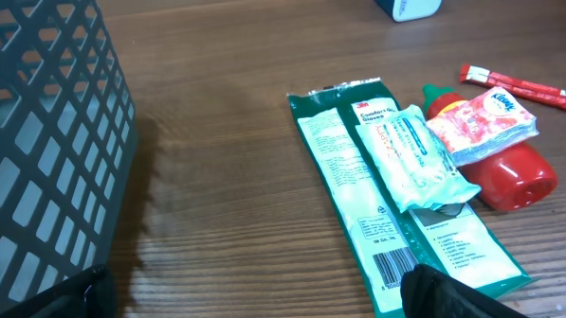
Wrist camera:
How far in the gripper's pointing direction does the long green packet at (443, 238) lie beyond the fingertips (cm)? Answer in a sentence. Depth-wise, along the approach, the long green packet at (443, 238) lies in front of the fingers by 15.6 centimetres.
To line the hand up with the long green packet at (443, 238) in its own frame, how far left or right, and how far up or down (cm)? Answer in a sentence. To center the long green packet at (443, 238) on the tool axis, the gripper moves 16.7 centimetres to the right and 10.8 centimetres down.
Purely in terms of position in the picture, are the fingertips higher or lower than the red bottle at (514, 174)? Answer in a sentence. The fingertips are lower in the picture.
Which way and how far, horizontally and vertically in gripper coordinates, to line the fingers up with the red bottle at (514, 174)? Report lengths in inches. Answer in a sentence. In the gripper's own frame, pointing the fingers straight at the red bottle at (514, 174) calls for a shift of 8.9 inches to the right and 2.0 inches down.
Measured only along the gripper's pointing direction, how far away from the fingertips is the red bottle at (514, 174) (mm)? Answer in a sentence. The remaining forward travel before the fingers are even with the red bottle at (514, 174) is 174 millimetres.
